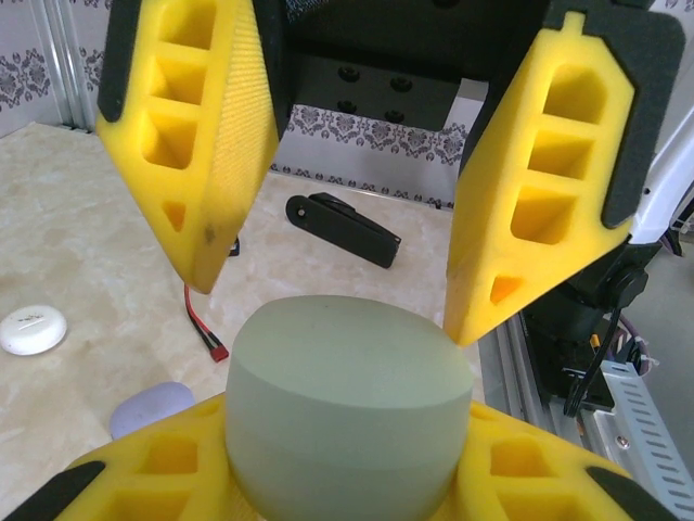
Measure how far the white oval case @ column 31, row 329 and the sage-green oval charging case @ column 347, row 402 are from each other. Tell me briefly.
Straight line: 15.5 in.
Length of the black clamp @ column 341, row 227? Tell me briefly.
Approximately 6.1 in.
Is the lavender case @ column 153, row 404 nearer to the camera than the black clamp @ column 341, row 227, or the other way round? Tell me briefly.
The closer one is the lavender case.
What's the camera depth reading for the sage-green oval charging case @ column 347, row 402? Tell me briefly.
Around 2.4 in.
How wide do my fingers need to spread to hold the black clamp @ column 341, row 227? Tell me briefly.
Something like 2.1 in.
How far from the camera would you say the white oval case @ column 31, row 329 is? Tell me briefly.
Estimated at 13.9 in.
